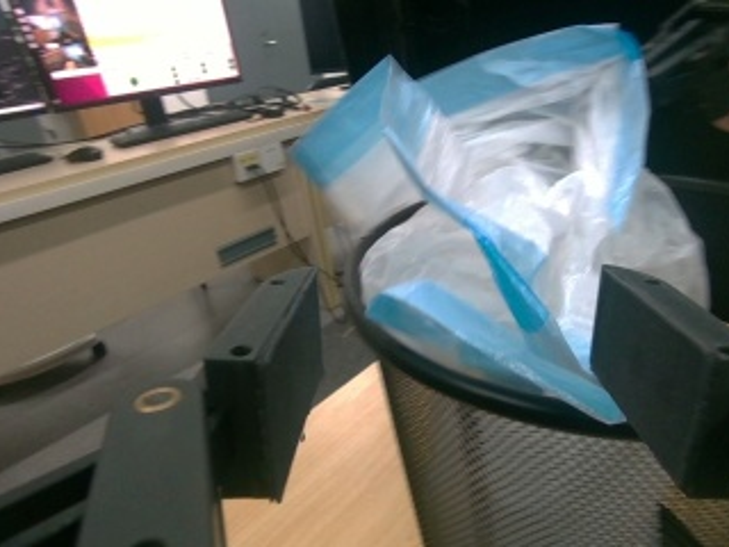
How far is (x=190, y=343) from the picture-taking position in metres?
1.878

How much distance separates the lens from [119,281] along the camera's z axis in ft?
4.618

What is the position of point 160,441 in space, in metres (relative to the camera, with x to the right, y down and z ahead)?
(-0.025, 0.021, 0.064)

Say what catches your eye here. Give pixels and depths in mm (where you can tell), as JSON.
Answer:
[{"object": "monitor", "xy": [137, 44], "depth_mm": 1598}, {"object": "bag", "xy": [515, 215]}]

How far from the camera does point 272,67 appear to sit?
183.75 inches

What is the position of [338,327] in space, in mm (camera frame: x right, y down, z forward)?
(-93, 197, 1838)

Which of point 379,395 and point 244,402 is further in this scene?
point 379,395

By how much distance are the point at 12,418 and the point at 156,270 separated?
2.304ft

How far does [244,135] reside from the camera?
1.531 metres

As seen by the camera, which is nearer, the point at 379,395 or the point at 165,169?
the point at 379,395

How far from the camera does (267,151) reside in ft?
5.188

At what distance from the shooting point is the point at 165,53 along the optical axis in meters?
1.657

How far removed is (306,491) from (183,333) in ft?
5.335

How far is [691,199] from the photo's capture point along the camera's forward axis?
281 mm

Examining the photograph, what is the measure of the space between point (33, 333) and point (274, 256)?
0.950 m

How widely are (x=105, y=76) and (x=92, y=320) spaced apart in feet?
2.460

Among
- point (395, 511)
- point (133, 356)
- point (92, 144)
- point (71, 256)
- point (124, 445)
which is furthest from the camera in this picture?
point (133, 356)

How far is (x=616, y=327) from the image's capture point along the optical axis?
103 mm
